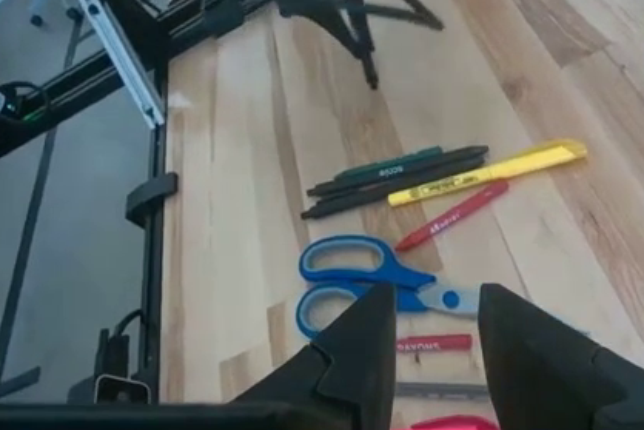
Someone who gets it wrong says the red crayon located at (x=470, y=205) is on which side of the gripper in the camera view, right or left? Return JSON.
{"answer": "left"}
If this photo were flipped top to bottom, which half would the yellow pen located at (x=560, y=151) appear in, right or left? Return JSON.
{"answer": "right"}
